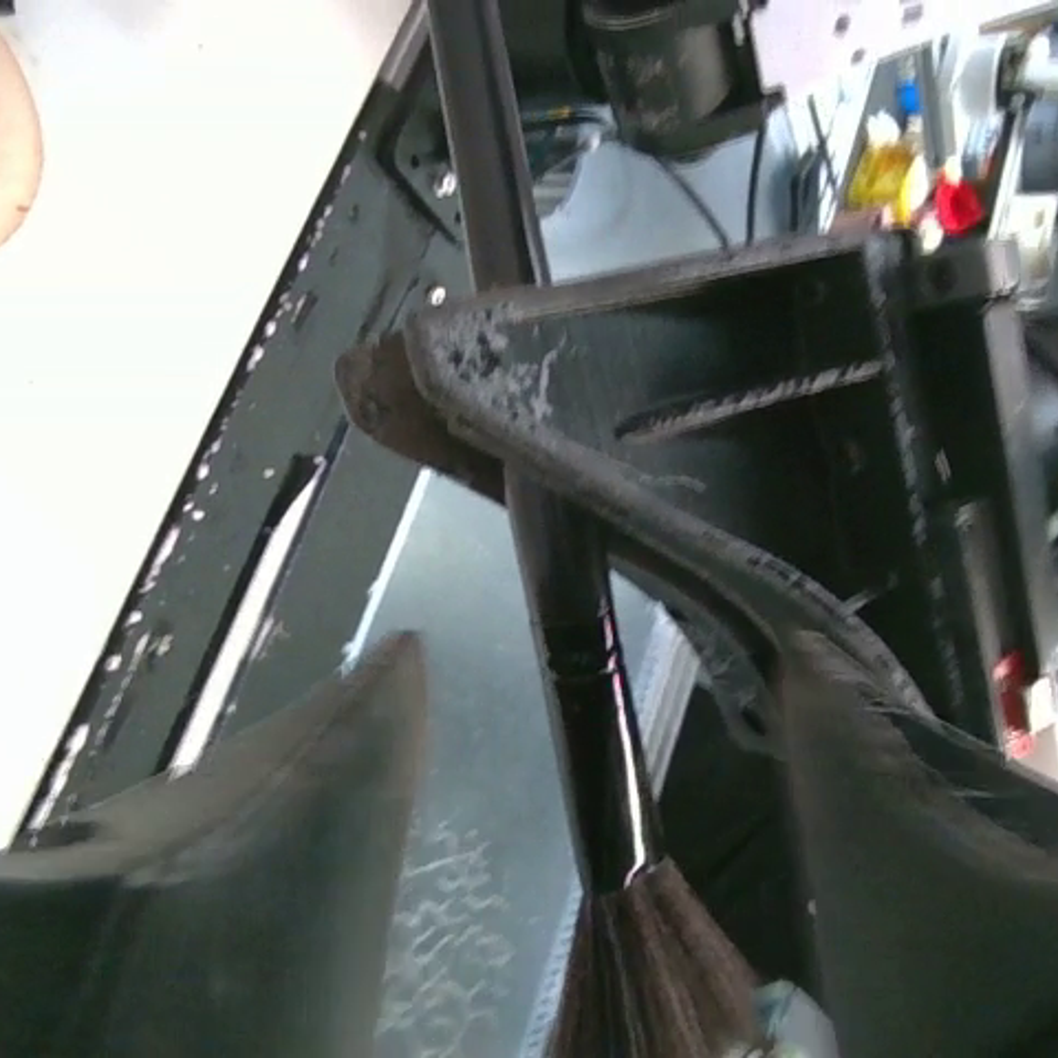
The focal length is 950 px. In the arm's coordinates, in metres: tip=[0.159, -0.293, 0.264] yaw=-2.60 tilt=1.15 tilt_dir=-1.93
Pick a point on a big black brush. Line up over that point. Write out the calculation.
Big black brush: at (662, 986)
Spot straight below the gripper: (591, 643)
Gap right in the image: about -0.010 m (measured in the arm's xy plane; from this camera angle, the point appears right of the landing spot)
Gap up in the image: about -0.050 m
Image right, in the arm's axes = (cos(yaw), sin(yaw)) = (cos(-2.60), sin(-2.60)) = (-0.857, -0.516)
Image up, in the arm's axes = (-sin(yaw), cos(yaw)) = (0.516, -0.857)
Move = gap right * image right + gap up * image up = -0.010 * (-0.857, -0.516) + (-0.050) * (0.516, -0.857) = (-0.017, 0.048) m
Goal = tip + move = (0.159, -0.293) + (-0.017, 0.048) = (0.142, -0.245) m
Distance to move = sqrt((-0.017)^2 + 0.048^2) = 0.051 m
Lined up to begin with (within 0.02 m)? 0.051 >= 0.02, so no
